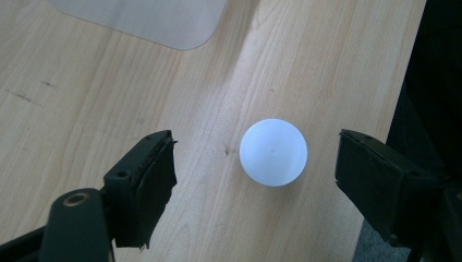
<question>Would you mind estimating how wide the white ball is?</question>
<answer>About 3.9 cm.</answer>
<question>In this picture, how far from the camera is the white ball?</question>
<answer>14.0 cm, roughly.</answer>
